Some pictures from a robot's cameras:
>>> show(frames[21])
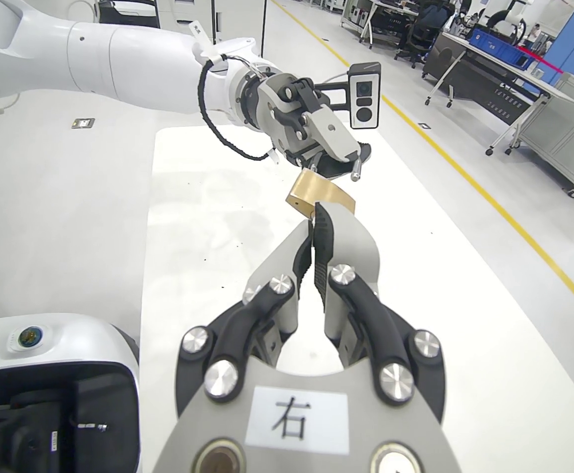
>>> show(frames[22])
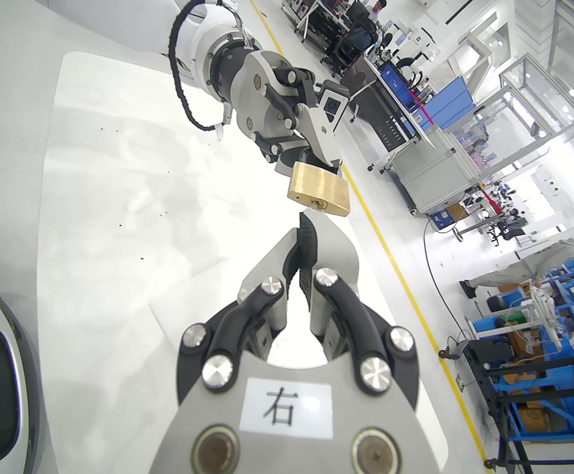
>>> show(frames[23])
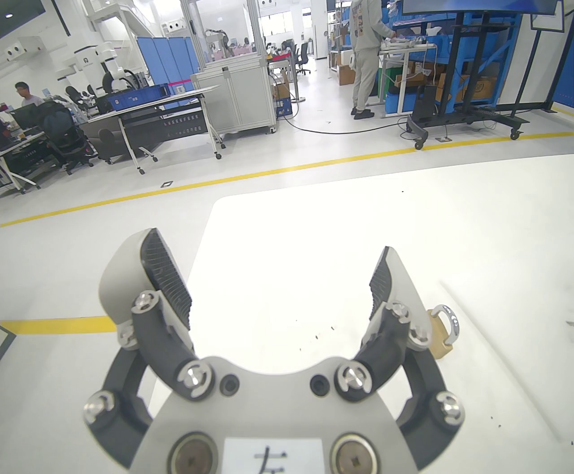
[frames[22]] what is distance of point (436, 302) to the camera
2.19 meters
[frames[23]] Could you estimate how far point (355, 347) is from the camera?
0.25 meters
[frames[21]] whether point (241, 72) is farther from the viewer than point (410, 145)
no
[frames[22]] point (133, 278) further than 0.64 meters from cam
no
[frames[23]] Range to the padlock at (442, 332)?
0.22 meters
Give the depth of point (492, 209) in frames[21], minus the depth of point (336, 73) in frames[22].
-2.61 meters
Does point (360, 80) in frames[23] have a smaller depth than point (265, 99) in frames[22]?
no
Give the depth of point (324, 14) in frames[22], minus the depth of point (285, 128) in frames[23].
0.83 meters
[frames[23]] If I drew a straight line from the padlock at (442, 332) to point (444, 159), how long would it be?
2.17 meters
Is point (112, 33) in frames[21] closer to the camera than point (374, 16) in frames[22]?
yes
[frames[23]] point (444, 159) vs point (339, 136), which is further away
point (339, 136)
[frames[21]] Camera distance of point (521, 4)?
2.06 meters
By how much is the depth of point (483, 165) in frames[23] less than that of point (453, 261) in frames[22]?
2.55 meters
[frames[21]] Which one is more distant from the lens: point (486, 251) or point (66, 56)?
point (486, 251)
